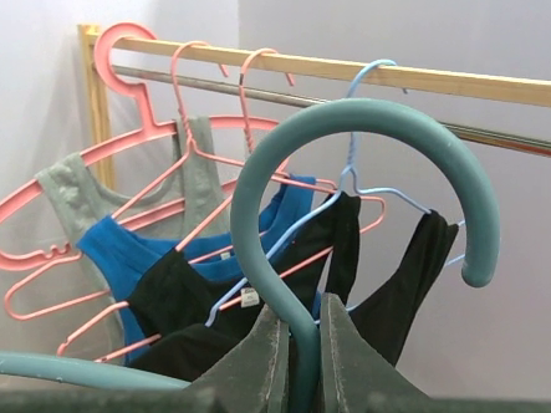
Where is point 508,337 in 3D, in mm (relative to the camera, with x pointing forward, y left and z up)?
(624, -313, -176)

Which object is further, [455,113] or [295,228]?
[455,113]

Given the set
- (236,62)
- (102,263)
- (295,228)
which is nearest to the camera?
(236,62)

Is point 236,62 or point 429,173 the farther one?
point 429,173

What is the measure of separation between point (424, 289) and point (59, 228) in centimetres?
49.1

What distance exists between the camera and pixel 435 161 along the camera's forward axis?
3.77 inches

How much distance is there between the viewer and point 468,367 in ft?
2.233

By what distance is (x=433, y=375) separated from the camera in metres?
0.729

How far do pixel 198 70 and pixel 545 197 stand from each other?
1.377 ft

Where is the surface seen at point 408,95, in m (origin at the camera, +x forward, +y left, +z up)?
(0.634, -0.173, 0.144)

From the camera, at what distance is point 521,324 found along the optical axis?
1.988 feet

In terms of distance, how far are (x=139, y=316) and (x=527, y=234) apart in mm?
455

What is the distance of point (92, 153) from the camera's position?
22.05 inches

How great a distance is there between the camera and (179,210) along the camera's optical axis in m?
0.640

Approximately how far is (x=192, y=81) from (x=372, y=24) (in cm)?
28.2

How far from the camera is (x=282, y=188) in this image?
0.598 m

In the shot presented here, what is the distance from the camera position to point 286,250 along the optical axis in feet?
1.708

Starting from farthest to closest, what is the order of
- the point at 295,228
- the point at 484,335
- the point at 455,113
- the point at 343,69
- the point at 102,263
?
the point at 484,335
the point at 455,113
the point at 295,228
the point at 102,263
the point at 343,69

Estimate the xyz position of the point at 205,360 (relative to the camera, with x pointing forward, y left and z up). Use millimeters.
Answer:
(374, 54, -119)

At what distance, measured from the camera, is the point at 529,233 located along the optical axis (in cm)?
57.1

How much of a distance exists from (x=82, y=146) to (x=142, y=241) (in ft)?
0.808

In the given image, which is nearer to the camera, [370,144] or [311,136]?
[311,136]

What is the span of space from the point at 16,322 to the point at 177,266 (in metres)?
0.397
